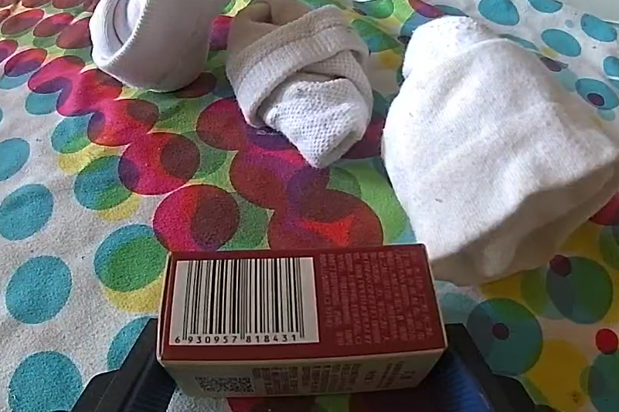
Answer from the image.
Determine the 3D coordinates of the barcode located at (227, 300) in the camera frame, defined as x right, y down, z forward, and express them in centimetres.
-1.7, 2.0, 10.1
